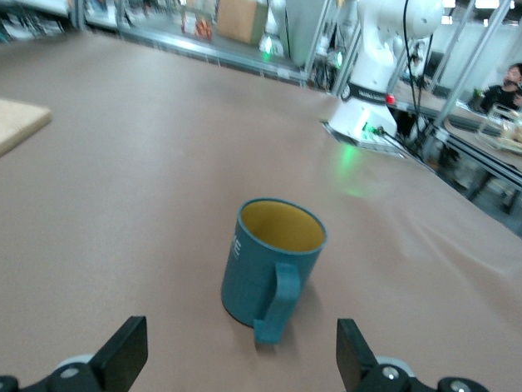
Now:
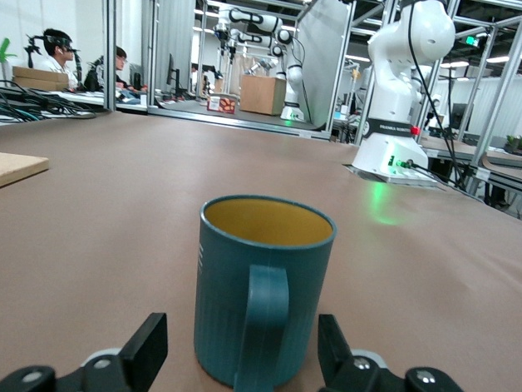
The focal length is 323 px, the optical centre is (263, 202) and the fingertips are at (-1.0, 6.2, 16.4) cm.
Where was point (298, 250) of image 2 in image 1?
[305, 252]
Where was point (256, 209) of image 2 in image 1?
[269, 206]
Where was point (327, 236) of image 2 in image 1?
[321, 242]
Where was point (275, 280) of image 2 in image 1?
[291, 274]
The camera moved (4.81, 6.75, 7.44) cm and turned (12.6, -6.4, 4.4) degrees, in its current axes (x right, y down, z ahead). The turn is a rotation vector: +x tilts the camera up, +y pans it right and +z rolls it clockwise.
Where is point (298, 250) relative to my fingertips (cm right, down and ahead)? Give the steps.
In image 1: (305, 252)
Lens distortion: small
Corrected for the turn = (305, 252) rotated by (-12.6, 6.4, -4.4) degrees = (353, 325)
Parallax in y = 325 - 250 = 75 px
Pixels from centre = 325 - 202 = 123 px
Depth = (focal length × move down - pixels from centre × move ahead) / parallax = (323 × 6.75 - 123 × 7.44) / 75 = (2180.25 - 915.12) / 75 = 1265.13 / 75 = 16.9 cm
Right of the camera = (x - centre x) × depth / focal length = (298 - 263) × 16.9 / 323 = 1.8 cm
Down from the camera = (y - centre y) × depth / focal length = (250 - 202) × 16.9 / 323 = 2.5 cm
From the fingertips = (right, down, depth) - fingertips = (1.8, 2.5, 16.9) - (-1.0, 6.2, 16.4) = (2.8, -3.7, 0.5) cm
Between the fingers? no
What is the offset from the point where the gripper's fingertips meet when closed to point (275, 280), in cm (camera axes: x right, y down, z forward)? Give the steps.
In image 1: (291, 274)
Lens distortion: small
Corrected for the turn = (291, 274) rotated by (-12.6, 6.4, -4.4) degrees = (341, 352)
Parallax in y = 352 - 280 = 72 px
Pixels from centre = 352 - 202 = 150 px
Depth = (focal length × move down - pixels from centre × move ahead) / parallax = (323 × 6.75 - 150 × 7.44) / 72 = (2180.25 - 1116) / 72 = 1064.25 / 72 = 14.8 cm
Right of the camera = (x - centre x) × depth / focal length = (275 - 263) × 14.8 / 323 = 0.5 cm
Down from the camera = (y - centre y) × depth / focal length = (280 - 202) × 14.8 / 323 = 3.6 cm
From the fingertips = (right, down, depth) - fingertips = (0.5, 3.6, 14.8) - (-1.0, 6.2, 16.4) = (1.5, -2.6, -1.6) cm
Between the fingers? no
